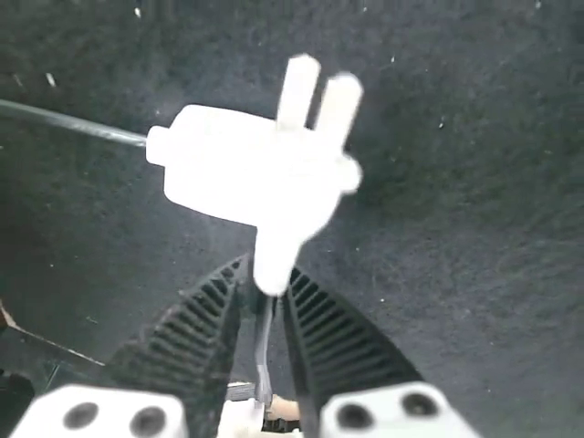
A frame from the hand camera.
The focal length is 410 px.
[request] What distance is the black table at pixel (474, 274) from the camera at in inches? Round it.
[reply] 7 inches
[request] between the surface at (322, 324) and the surface at (495, 132) which is further from camera
[reply] The surface at (495, 132)
[request] does the surface at (384, 23) sit closer to the lens than the surface at (531, 204) does
[reply] Yep
[request] Does the camera see the surface at (193, 114) from a shorter distance than the surface at (70, 284)?
[reply] Yep
